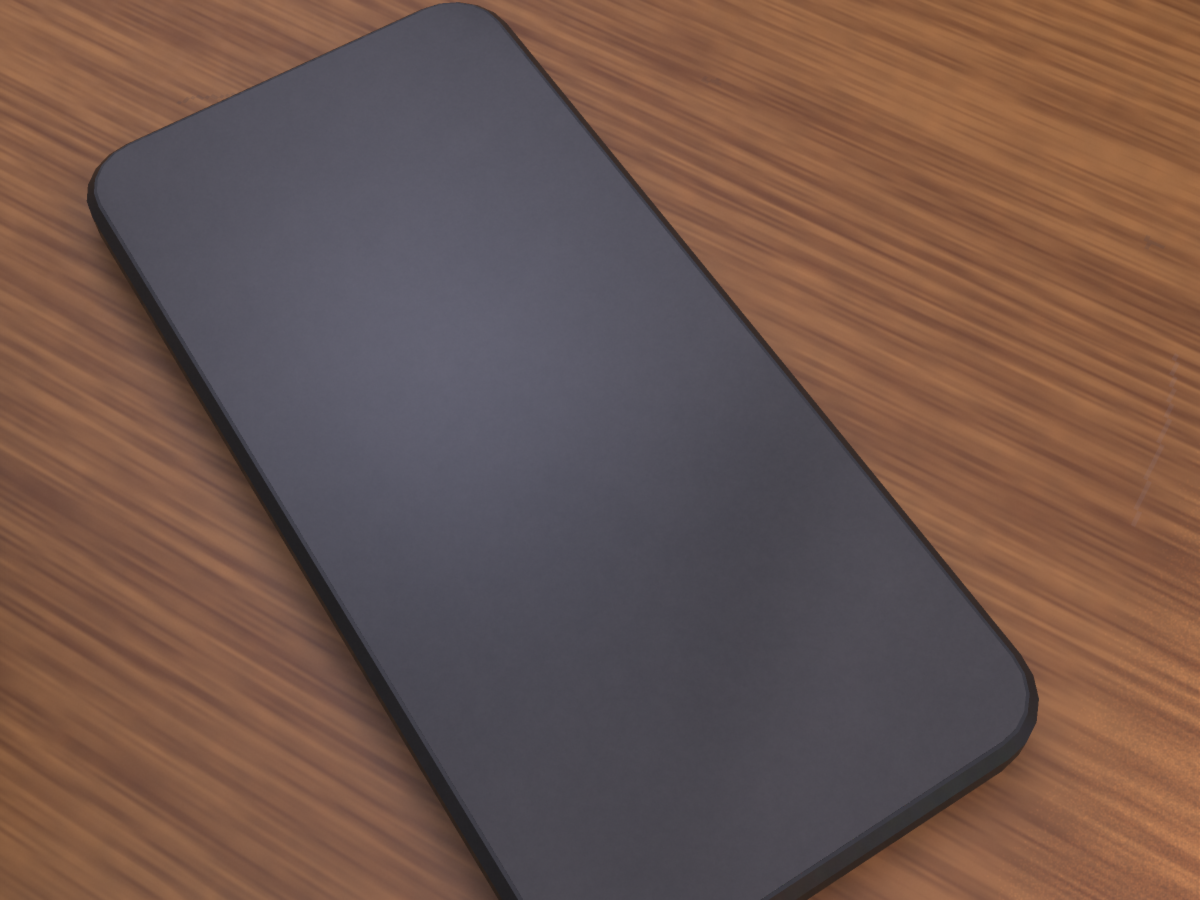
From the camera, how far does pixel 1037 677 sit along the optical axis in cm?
22.3

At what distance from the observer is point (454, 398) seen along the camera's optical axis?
0.774 feet

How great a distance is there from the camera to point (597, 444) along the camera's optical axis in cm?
23.2

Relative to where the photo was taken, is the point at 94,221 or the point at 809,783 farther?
the point at 94,221

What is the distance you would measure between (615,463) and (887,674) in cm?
4.7

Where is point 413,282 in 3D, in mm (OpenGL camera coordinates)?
(-28, 25, -246)

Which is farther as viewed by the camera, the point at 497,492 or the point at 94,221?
the point at 94,221

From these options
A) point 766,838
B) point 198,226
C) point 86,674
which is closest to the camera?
point 766,838

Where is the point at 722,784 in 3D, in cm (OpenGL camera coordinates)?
(1.5, -4.2, -20.8)

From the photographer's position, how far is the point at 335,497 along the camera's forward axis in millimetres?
228

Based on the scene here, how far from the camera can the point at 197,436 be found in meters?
0.243

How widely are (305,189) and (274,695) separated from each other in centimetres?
7.9

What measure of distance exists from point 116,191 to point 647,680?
113mm

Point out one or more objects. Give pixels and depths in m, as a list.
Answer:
- phone (555, 481): 0.229 m

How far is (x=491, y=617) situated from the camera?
0.719 ft

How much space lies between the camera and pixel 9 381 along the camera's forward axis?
247 mm

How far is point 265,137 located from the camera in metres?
0.260

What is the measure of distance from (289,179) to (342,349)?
0.033 meters
